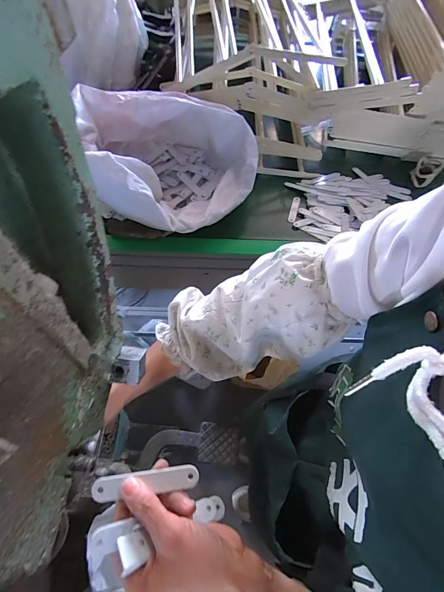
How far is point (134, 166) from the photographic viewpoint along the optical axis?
604 millimetres

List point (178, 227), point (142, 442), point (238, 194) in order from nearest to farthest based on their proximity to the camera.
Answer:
1. point (178, 227)
2. point (238, 194)
3. point (142, 442)

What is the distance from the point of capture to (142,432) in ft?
3.972

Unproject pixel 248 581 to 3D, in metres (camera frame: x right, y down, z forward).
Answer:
(0.020, 0.213, 0.239)

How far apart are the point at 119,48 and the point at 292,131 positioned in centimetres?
52.2

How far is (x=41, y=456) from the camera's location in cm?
12.8

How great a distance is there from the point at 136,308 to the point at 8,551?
4.426 ft

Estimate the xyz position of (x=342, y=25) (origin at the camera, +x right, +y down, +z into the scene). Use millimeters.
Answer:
(416, -931, 1105)

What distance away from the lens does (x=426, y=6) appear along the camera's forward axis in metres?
1.063

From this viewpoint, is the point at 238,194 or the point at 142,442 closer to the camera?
the point at 238,194

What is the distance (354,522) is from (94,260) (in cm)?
28.1

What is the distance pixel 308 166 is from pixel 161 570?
0.913 m

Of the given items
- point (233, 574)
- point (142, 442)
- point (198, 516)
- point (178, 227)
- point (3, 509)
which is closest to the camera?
point (3, 509)

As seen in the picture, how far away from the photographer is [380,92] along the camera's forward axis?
746mm

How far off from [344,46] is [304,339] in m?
1.348

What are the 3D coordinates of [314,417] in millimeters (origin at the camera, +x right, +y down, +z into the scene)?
(124, 164, 433)

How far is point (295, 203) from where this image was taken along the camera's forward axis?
0.799m

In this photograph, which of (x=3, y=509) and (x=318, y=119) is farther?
(x=318, y=119)

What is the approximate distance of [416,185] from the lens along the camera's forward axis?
84.4 cm

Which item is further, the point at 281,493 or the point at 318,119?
the point at 318,119

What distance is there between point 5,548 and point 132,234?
664 mm

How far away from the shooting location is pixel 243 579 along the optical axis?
239mm

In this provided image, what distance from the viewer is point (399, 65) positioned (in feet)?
4.055
